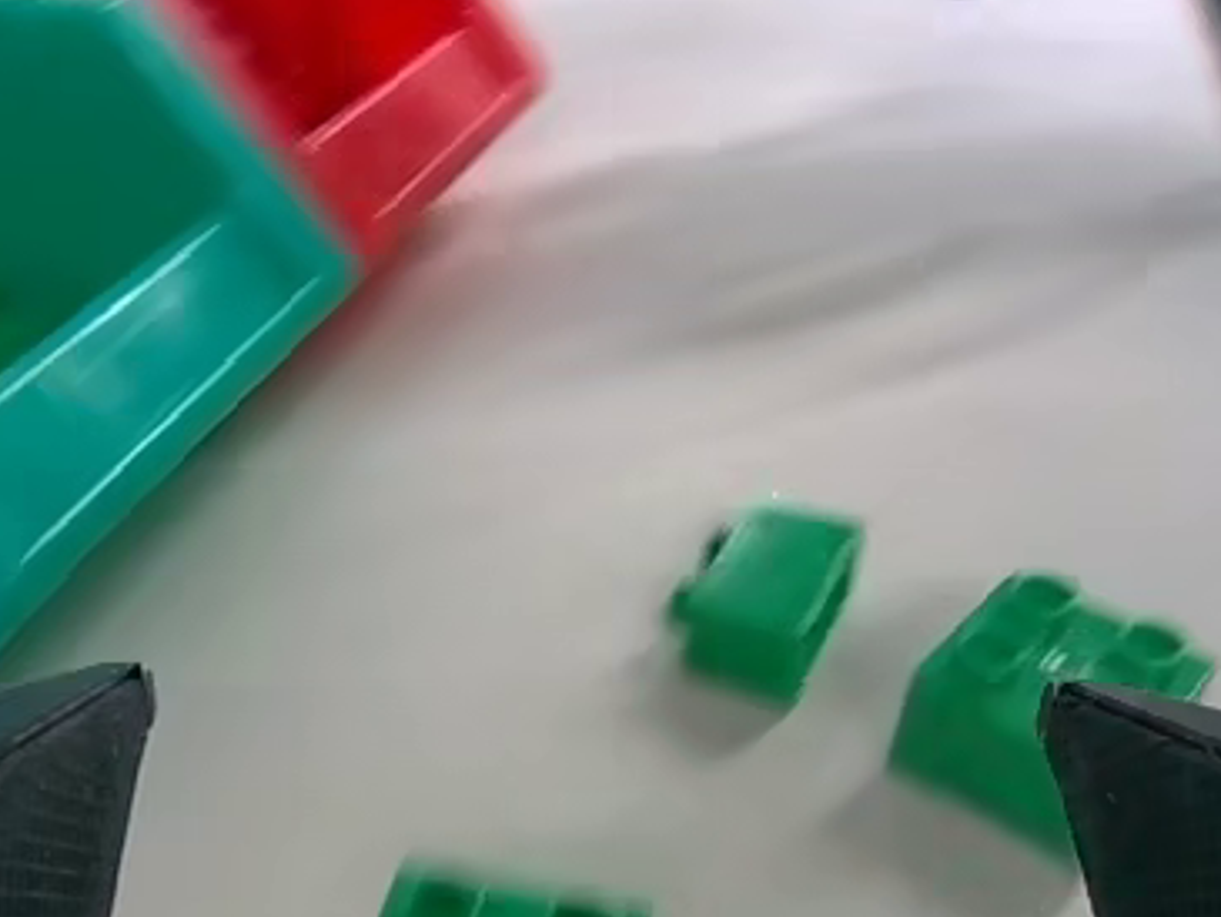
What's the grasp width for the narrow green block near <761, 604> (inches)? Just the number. 0.9
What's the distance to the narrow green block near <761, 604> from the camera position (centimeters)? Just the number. 20.5
